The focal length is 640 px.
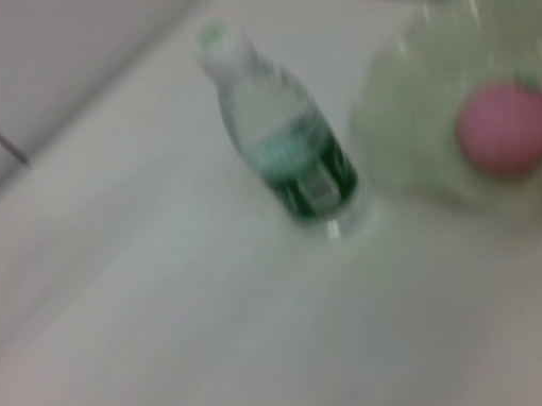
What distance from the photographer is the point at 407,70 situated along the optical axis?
49.9cm

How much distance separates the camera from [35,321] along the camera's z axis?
1.906ft

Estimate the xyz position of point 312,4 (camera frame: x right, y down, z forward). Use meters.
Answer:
(0.046, -0.217, 0.715)

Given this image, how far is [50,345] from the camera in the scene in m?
0.551

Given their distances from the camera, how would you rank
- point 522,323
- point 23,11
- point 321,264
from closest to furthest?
point 522,323, point 321,264, point 23,11

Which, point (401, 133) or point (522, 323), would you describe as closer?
point (522, 323)

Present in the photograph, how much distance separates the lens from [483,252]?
40.8 cm

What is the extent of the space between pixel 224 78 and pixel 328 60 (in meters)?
0.273

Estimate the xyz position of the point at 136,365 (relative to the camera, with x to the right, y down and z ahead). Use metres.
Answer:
(-0.102, 0.123, 0.488)

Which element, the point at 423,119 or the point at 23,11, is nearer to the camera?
the point at 423,119

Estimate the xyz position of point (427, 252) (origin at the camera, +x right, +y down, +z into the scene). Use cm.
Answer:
(10.5, 3.3, 42.8)

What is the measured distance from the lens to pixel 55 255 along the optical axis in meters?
0.634

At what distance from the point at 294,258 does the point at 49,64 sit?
451mm

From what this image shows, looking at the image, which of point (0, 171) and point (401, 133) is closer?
point (401, 133)

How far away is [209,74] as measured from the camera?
38.2 cm

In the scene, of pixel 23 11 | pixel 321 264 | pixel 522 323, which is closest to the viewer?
pixel 522 323

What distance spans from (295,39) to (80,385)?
1.320 ft

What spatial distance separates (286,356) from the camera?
42.8cm

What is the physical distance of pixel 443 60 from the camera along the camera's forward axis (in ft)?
1.653

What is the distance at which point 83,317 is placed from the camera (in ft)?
1.816

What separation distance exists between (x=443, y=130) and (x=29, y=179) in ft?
1.630

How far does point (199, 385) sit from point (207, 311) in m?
0.060

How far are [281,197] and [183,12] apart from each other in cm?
49.2
